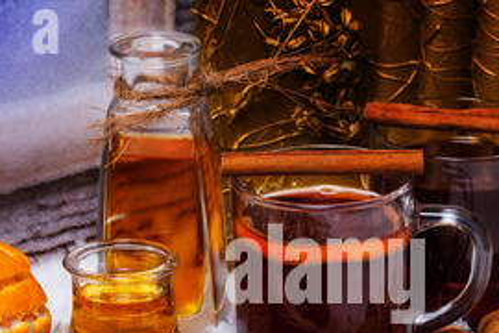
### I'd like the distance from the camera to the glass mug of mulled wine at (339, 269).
The glass mug of mulled wine at (339, 269) sits about 72.2 cm away.

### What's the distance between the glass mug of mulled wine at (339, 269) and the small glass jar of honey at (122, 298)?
Close to 9.7 cm.

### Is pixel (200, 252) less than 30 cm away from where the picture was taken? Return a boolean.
False

